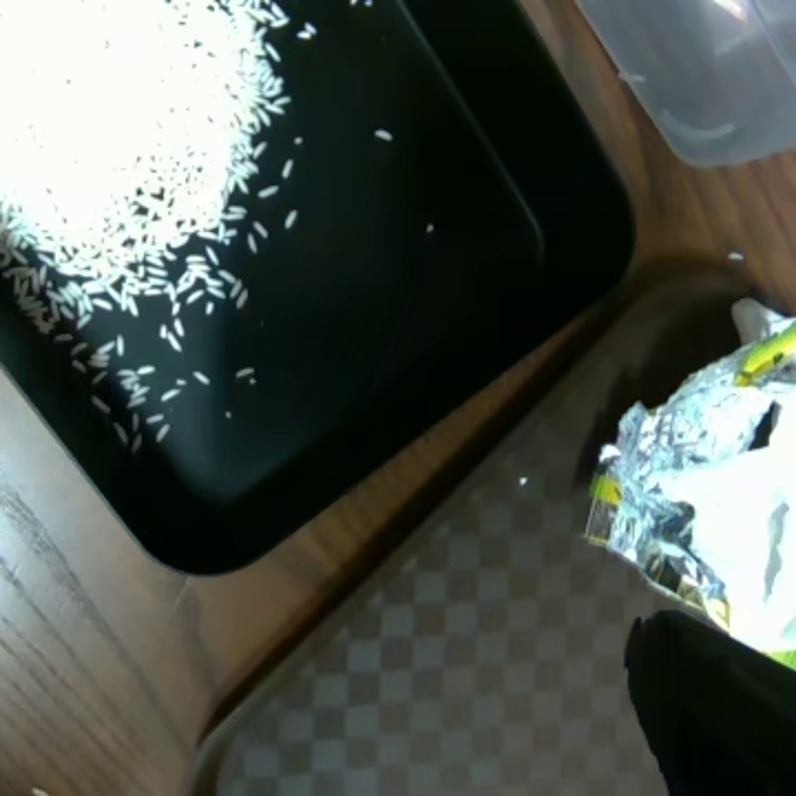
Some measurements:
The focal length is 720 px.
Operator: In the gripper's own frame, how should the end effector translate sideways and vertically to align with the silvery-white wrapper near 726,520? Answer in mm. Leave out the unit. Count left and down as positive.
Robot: [-154, 77]
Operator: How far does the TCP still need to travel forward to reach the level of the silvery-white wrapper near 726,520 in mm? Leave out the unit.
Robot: 137
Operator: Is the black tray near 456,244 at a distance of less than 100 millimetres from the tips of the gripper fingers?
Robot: Nope
